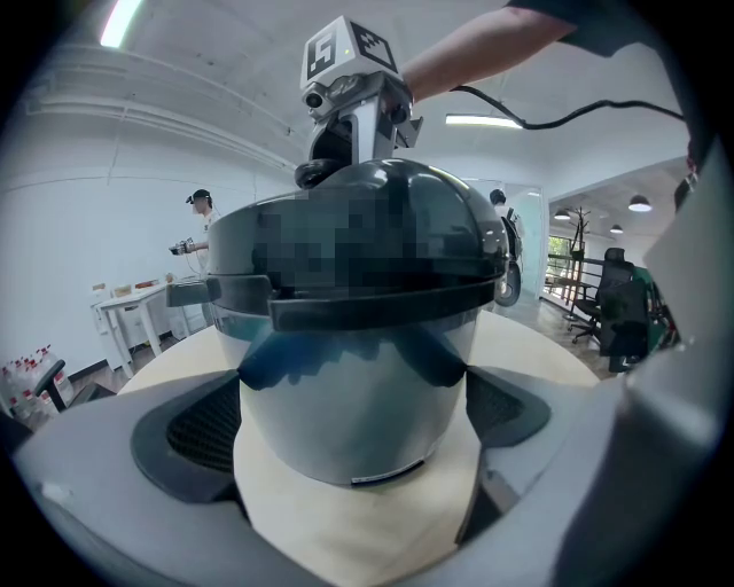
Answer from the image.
Is pixel <435, 143> further back in the scene than pixel <510, 328>? Yes or no?
Yes.
Pixel <438, 167> or pixel <240, 155>: which one is nearer the camera?
Pixel <240, 155>.
What distance separates pixel <279, 158> from the camera? [m]
2.50 metres.
